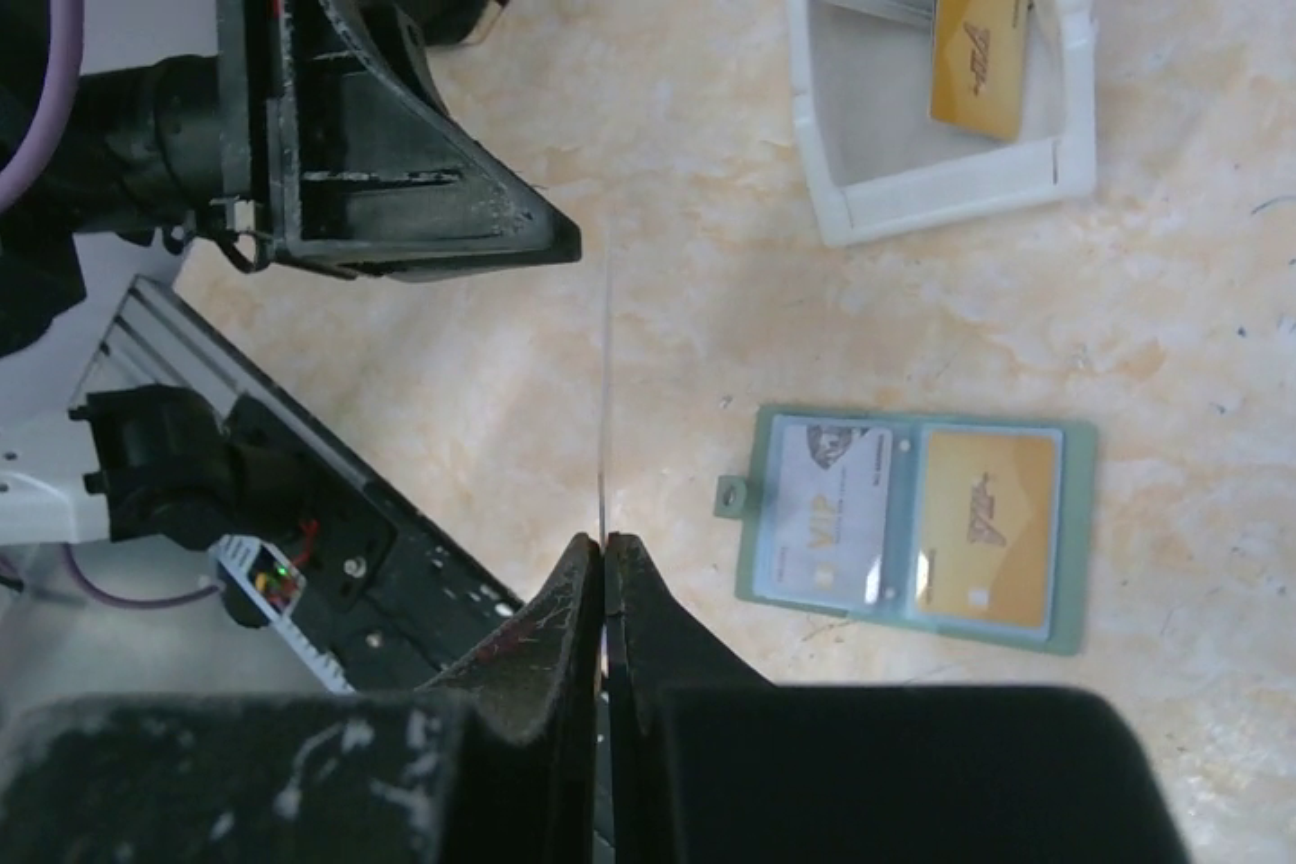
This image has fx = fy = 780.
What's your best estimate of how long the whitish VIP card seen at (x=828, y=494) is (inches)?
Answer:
~3.5 in.
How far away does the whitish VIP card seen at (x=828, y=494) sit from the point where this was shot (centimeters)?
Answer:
~39.0 cm.
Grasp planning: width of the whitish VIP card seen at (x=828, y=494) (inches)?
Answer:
~2.3 in.
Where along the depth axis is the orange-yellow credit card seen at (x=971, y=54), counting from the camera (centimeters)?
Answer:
~37.0 cm.
